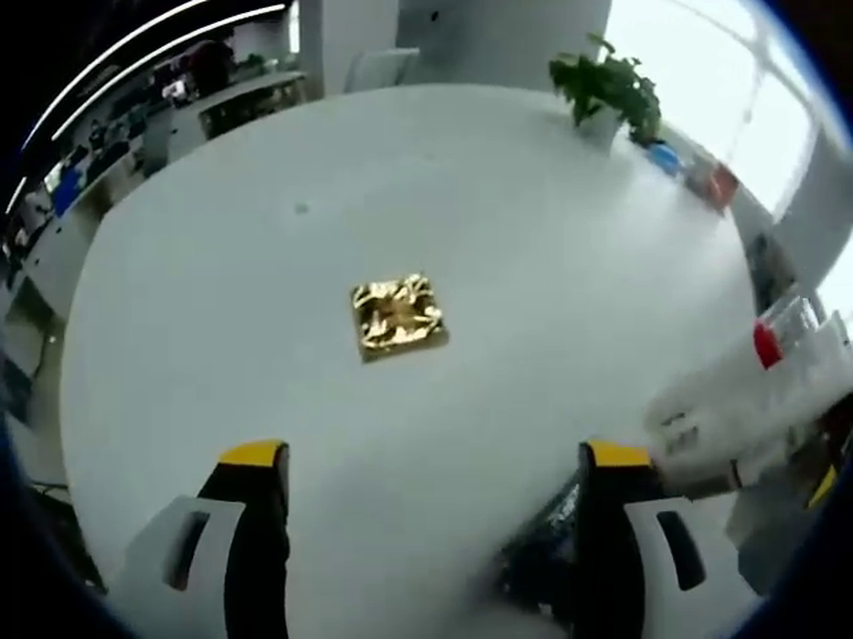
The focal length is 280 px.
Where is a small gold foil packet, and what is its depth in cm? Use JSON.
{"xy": [397, 313], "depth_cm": 21.7}
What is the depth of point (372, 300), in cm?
22.2
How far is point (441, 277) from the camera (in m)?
0.243
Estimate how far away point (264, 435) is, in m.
0.156
